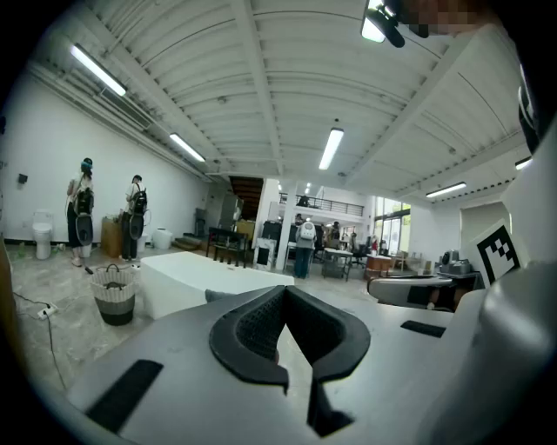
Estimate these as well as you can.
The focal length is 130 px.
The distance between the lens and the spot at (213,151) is 287.3 centimeters.
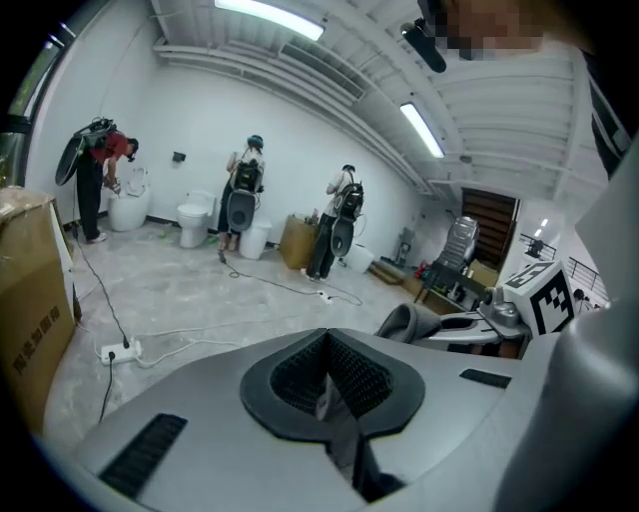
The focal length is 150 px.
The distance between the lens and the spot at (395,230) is 388.7 centimeters.
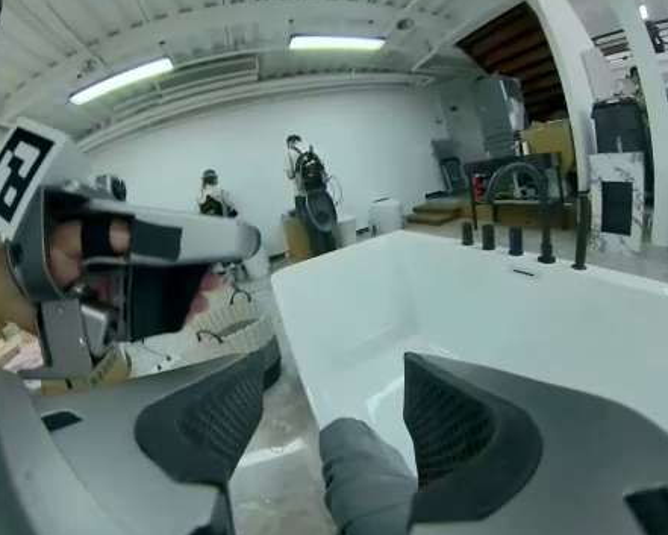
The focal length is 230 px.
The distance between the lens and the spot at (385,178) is 372.9 centimeters.
